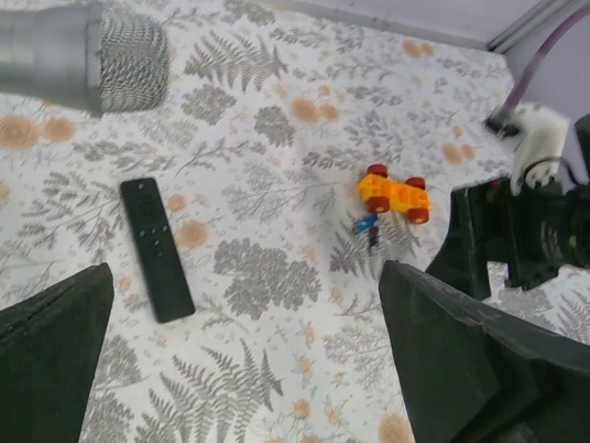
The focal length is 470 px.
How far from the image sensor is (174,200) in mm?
505

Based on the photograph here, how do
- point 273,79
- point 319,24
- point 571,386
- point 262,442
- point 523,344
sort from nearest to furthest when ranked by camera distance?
point 571,386 < point 523,344 < point 262,442 < point 273,79 < point 319,24

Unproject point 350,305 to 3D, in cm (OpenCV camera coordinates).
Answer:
(6.4, 9.9, 56.6)

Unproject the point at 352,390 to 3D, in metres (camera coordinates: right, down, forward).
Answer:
(0.062, 0.185, 0.526)

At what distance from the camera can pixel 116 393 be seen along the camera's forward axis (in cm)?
40.9

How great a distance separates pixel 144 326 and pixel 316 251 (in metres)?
0.221

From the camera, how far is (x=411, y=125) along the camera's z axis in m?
0.744

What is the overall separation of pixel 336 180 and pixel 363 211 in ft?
0.178

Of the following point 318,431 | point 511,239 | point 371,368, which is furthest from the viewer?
point 371,368

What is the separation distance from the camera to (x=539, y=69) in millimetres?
929

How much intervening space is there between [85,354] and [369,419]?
0.460 meters

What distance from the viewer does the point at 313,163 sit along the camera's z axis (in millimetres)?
619

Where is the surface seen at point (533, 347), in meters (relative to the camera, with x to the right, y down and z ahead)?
(0.041, 0.022, 0.084)

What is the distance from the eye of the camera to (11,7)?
495mm

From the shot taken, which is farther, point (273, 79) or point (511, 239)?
point (273, 79)

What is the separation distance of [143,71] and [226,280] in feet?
1.081

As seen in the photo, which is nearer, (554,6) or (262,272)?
(262,272)

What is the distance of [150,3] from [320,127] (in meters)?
0.275

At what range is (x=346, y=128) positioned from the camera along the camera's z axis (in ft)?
2.212

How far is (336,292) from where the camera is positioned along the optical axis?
22.16 inches

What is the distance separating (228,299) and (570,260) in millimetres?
308

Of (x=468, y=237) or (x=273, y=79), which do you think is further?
(x=273, y=79)

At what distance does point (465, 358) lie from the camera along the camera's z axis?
0.095 m
